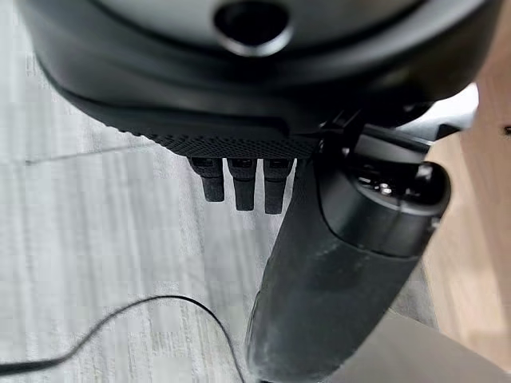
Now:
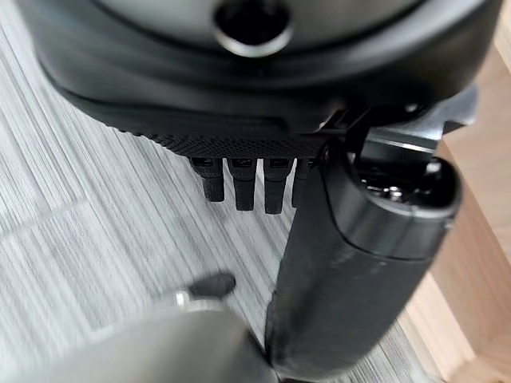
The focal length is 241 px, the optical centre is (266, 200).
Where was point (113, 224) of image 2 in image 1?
hidden
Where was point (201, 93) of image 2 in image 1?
on the gripper
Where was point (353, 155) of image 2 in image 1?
on the gripper
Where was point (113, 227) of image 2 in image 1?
hidden
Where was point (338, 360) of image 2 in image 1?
on the gripper
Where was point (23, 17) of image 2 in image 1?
on the gripper
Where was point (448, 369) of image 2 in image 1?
out of view
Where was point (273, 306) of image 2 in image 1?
on the gripper
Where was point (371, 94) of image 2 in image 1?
on the gripper
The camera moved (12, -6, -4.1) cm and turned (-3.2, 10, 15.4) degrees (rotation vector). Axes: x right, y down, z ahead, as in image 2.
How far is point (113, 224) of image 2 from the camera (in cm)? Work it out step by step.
Same point in image 1: hidden, so can't triangulate
Depth ≈ 50.1 cm
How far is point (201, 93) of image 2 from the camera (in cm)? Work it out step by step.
Same point in image 1: it moves with the camera, so can't triangulate
Depth ≈ 5.2 cm
